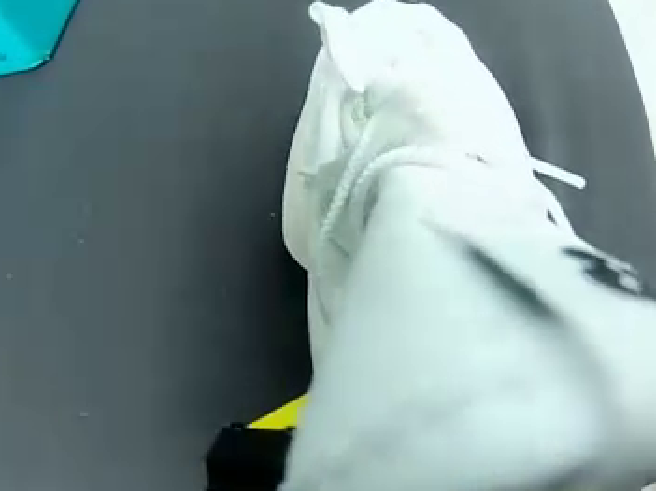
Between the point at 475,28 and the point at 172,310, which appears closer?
the point at 172,310

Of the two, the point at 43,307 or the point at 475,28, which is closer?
the point at 43,307

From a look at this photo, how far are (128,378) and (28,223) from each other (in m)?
0.103

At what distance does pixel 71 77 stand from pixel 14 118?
0.160 feet

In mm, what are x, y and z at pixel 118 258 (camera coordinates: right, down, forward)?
(-102, 6, 172)

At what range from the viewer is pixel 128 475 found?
157mm

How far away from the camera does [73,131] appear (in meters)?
0.180

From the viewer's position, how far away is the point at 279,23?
0.194 m

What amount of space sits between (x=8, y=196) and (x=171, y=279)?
0.401ft

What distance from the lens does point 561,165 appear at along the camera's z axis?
0.628 ft

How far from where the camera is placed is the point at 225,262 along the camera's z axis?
0.175m

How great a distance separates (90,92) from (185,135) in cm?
7.3

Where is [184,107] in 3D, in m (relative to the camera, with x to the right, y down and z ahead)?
(-0.074, -0.071, 0.184)

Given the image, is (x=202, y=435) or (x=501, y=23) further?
(x=501, y=23)

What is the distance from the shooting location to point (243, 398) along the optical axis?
0.167 meters

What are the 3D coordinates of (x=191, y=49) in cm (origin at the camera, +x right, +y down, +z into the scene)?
(-7.6, -10.8, 18.9)

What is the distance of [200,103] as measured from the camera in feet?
0.606

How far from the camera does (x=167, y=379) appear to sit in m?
0.166

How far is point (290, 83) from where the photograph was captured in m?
0.188

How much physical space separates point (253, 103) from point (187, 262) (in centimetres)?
8.4

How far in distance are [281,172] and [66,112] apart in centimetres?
13.6
